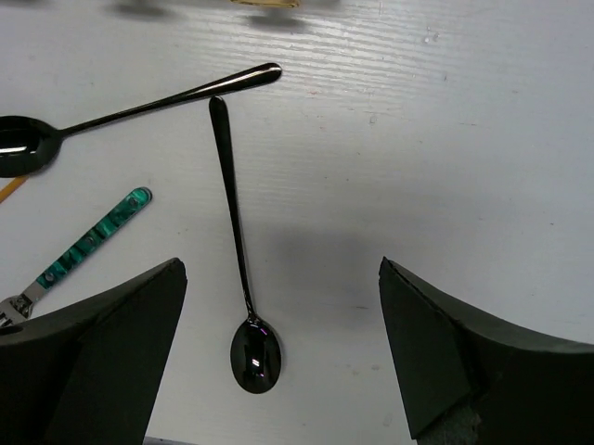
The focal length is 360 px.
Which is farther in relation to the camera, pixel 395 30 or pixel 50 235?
pixel 50 235

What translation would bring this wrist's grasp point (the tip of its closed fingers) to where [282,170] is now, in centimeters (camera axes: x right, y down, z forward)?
(-0.3, -5.4, 8.8)

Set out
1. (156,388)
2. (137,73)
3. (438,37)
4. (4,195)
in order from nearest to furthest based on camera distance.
(156,388) → (438,37) → (137,73) → (4,195)

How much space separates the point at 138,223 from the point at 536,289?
281 mm

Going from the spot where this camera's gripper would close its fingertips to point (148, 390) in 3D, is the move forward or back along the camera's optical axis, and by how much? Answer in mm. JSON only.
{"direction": "back", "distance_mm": 36}

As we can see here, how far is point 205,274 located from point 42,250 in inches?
5.02

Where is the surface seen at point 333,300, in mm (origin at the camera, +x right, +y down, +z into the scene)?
(26, 53, 262)

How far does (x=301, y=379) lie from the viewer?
0.938 ft

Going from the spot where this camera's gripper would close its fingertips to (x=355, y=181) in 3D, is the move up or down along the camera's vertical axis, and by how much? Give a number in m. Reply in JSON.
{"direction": "up", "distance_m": 0.047}

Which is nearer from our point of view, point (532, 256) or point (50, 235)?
point (532, 256)

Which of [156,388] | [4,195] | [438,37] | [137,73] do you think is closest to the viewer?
[156,388]

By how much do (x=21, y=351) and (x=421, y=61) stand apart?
225 mm

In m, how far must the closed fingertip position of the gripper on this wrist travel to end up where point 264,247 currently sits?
0.107

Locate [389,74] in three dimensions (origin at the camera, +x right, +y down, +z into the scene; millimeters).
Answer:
(55, -91, 214)

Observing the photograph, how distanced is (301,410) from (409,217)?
0.180 meters

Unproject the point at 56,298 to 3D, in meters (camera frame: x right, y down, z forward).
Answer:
(-0.191, 0.055, 0.284)

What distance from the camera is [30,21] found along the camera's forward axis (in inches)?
8.79

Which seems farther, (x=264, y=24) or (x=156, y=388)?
(x=264, y=24)

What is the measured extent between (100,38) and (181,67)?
0.175 ft

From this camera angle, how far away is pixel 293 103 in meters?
0.224

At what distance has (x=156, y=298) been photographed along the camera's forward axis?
12.0 cm

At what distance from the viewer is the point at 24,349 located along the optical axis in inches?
2.46

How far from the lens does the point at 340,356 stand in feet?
0.907

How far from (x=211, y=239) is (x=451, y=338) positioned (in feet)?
0.656

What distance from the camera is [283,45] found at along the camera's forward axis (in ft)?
0.704

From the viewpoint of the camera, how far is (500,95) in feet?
0.695

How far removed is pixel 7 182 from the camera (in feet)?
0.843
